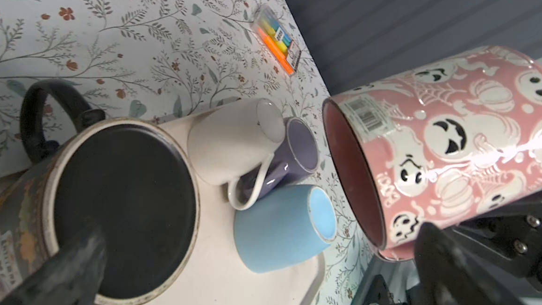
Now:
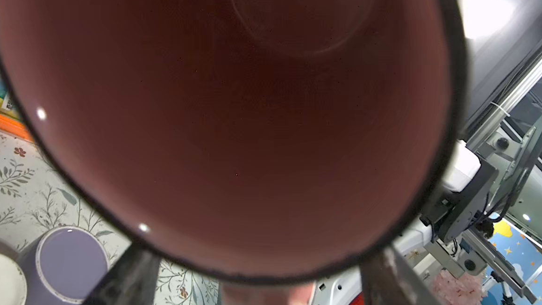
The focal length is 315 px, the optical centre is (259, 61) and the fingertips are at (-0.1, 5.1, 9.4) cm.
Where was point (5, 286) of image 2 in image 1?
[279, 126]
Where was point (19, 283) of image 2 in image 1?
[283, 129]
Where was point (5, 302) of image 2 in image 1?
[277, 133]
